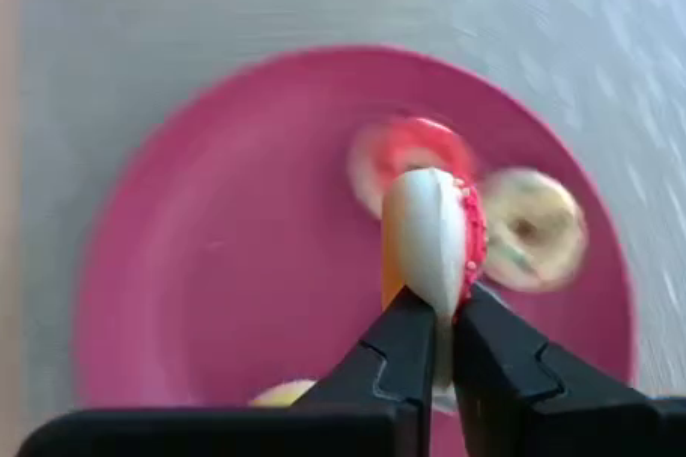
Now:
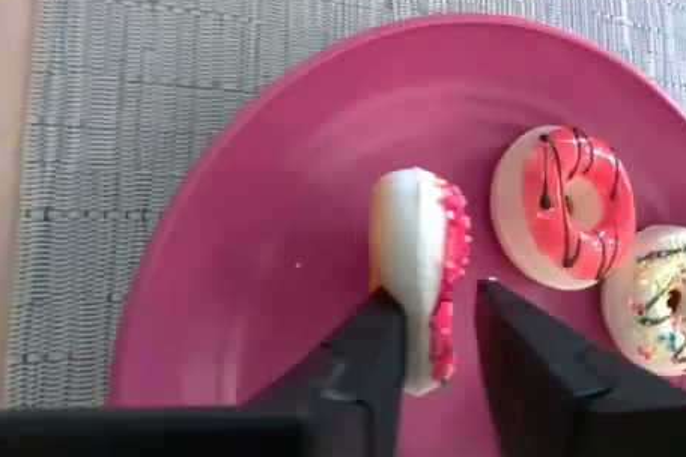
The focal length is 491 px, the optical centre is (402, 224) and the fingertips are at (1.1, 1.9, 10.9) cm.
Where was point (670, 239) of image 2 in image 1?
[506, 183]
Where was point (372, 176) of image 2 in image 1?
[261, 164]
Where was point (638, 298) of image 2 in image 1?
[492, 231]
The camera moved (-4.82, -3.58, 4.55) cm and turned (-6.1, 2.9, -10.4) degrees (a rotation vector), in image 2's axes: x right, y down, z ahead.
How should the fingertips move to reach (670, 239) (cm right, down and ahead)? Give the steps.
Match in image 1: (506, 183)
Lens distortion: small
With the camera's turn undone = (506, 183) rotated by (6.1, -2.9, 10.4) degrees = (492, 148)
Disparity in x = 492 - 670 = -178 px
Pixels from centre = 492 - 402 = 90 px
Depth = (focal length × move right - pixels from centre × move ahead) / disparity = (491 × (-4.82) - 90 × 4.55) / (-178) = (-2366.62 - 409.5) / (-178) = -2776.12 / (-178) = 15.6 cm
Right of the camera = (x - centre x) × depth / focal length = (670 - 402) × 15.6 / 491 = 8.5 cm
Down from the camera = (y - centre y) × depth / focal length = (239 - 224) × 15.6 / 491 = 0.5 cm
From the fingertips = (right, down, depth) - fingertips = (8.5, 0.5, 15.6) - (1.1, 1.9, 10.9) = (7.4, -1.4, 4.7) cm
Would the fingertips close on that exact spot? no
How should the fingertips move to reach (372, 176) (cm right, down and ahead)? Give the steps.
Match in image 1: (261, 164)
Lens distortion: small
With the camera's turn undone = (261, 164) rotated by (6.1, -2.9, 10.4) degrees = (249, 81)
Disparity in x = 249 - 372 = -123 px
Pixels from centre = 249 - 402 = -153 px
Depth = (focal length × move right - pixels from centre × move ahead) / disparity = (491 × (-4.82) - (-153) × 4.55) / (-123) = (-2366.62 - (-696.15)) / (-123) = -1670.47 / (-123) = 13.6 cm
Right of the camera = (x - centre x) × depth / focal length = (372 - 402) × 13.6 / 491 = -0.8 cm
Down from the camera = (y - centre y) × depth / focal length = (176 - 224) × 13.6 / 491 = -1.3 cm
From the fingertips = (right, down, depth) - fingertips = (-0.8, -1.3, 13.6) - (1.1, 1.9, 10.9) = (-1.9, -3.2, 2.7) cm
Would the fingertips close on that exact spot? no
